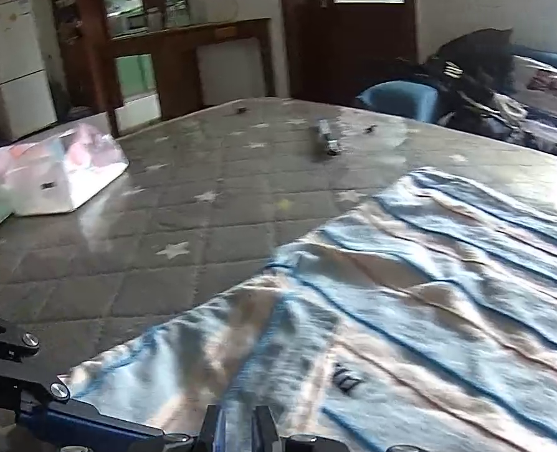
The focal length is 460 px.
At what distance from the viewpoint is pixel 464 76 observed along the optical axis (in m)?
1.538

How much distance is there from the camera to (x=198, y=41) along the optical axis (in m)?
2.667

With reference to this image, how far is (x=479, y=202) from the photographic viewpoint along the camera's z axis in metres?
0.389

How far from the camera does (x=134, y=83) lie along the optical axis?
4.401 metres

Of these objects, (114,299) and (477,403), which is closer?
(477,403)

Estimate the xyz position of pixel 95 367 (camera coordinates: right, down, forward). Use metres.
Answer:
(-0.091, 0.068, 0.209)

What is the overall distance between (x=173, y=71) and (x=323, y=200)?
3.065 m

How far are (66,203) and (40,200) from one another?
31 mm

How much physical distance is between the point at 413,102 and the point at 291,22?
1455 mm

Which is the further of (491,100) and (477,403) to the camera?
(491,100)

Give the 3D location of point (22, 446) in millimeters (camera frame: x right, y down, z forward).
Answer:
(-126, 105, 185)

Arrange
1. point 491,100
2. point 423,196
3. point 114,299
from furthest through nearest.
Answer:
1. point 491,100
2. point 423,196
3. point 114,299

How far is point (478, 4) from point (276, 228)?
2.043m

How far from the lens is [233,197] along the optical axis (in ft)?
1.414

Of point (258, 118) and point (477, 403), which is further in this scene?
point (258, 118)

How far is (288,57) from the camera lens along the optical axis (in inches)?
105.99

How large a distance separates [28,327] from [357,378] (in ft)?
0.702

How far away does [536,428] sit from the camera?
179 millimetres

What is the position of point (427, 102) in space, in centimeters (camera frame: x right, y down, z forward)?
(50.4, -42.9, 148.4)

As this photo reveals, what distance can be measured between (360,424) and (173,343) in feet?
0.344

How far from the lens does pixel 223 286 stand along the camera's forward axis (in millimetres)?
301

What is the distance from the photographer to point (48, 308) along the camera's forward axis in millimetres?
292

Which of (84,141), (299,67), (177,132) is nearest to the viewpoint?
(84,141)
